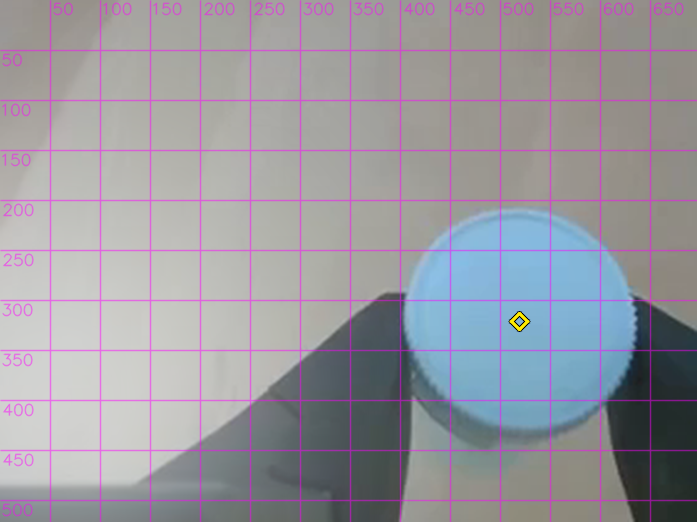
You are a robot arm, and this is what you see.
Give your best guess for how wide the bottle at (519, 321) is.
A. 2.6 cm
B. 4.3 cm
A. 2.6 cm

